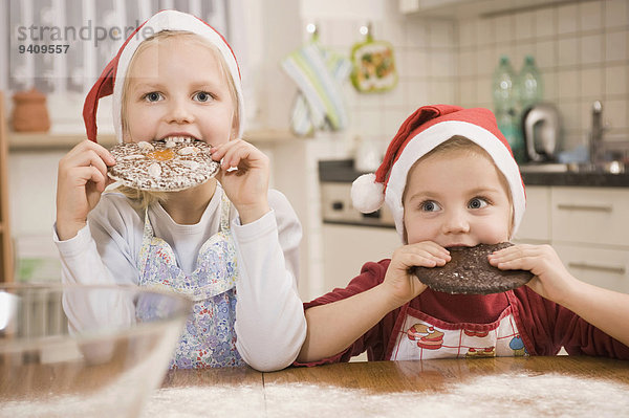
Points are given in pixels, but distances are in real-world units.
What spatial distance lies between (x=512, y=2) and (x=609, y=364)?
97.8 inches

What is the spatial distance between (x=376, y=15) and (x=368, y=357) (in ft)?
7.95

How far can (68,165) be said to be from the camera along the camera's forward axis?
3.10ft

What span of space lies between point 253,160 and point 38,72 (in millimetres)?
2520

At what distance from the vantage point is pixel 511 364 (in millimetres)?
892

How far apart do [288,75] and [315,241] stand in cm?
74

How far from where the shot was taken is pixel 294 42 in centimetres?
328

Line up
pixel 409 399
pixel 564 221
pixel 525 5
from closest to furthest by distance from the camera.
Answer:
1. pixel 409 399
2. pixel 564 221
3. pixel 525 5

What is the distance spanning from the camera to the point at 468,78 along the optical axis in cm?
353

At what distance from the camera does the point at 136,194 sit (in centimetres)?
115

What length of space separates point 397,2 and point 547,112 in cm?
88

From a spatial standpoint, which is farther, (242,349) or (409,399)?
(242,349)

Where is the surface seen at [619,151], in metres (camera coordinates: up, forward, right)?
(0.22, 2.76, 1.17)

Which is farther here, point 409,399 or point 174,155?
point 174,155

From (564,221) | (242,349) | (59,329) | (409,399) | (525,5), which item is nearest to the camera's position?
(59,329)

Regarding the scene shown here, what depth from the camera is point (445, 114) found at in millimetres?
1097

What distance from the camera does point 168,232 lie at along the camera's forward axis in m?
1.11

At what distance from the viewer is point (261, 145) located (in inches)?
138

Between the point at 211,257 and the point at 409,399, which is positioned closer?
the point at 409,399

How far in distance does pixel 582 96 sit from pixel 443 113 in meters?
2.16

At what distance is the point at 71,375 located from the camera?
480mm

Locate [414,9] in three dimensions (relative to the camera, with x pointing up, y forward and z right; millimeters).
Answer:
(897, 3229, 451)

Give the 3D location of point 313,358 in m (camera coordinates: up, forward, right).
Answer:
(-0.20, 0.98, 0.00)
